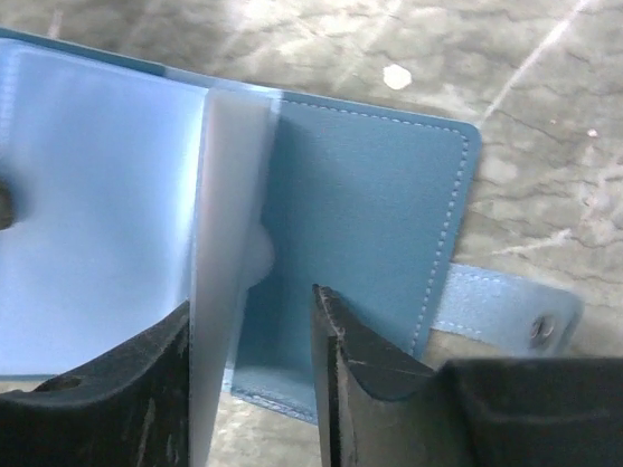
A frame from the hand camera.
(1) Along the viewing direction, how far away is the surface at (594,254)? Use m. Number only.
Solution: 0.141
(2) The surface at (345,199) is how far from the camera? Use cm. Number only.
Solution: 15.1
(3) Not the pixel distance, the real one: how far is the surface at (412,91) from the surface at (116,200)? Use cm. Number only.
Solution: 8.9
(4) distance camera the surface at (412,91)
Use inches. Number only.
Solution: 5.7
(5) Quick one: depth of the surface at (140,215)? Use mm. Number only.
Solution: 129
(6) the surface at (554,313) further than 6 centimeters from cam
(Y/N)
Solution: Y.
